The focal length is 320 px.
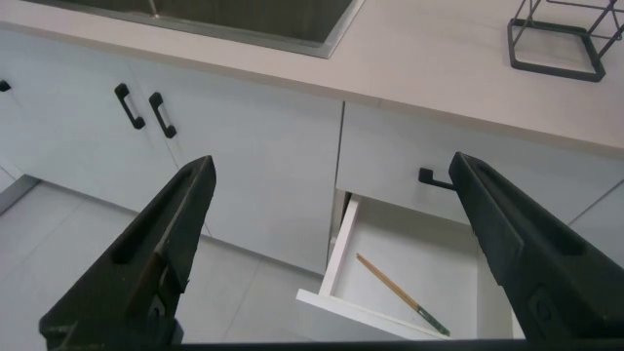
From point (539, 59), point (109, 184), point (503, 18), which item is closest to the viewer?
point (539, 59)

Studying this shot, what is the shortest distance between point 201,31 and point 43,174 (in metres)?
0.967

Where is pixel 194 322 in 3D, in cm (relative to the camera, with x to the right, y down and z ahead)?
(-35.0, 43.8, 95.9)

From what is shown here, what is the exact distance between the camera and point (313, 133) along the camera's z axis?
53.2 centimetres

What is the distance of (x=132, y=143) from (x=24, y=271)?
730 mm

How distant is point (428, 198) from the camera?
22.20 inches

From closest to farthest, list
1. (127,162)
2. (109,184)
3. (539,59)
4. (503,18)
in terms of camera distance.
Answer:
1. (539,59)
2. (503,18)
3. (127,162)
4. (109,184)

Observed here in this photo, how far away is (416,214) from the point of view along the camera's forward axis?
31.53 inches

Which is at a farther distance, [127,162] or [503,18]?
[127,162]

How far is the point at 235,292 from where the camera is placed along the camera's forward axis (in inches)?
39.76

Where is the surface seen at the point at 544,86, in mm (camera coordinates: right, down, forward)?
(348, -136, 462)

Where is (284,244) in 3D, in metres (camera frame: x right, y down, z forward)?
(-0.071, 0.184, 0.891)

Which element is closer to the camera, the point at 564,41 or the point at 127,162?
the point at 564,41

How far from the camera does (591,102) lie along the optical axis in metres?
0.440

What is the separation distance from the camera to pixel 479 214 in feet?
0.348

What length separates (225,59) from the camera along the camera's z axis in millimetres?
470

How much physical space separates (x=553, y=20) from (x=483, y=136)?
34.3 cm

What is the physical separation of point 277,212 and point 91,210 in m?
0.854

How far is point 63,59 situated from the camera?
1.954ft

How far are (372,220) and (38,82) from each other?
81.5cm

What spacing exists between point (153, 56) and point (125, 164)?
0.452 meters

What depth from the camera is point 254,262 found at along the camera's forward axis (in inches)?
41.98

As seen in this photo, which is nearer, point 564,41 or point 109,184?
point 564,41
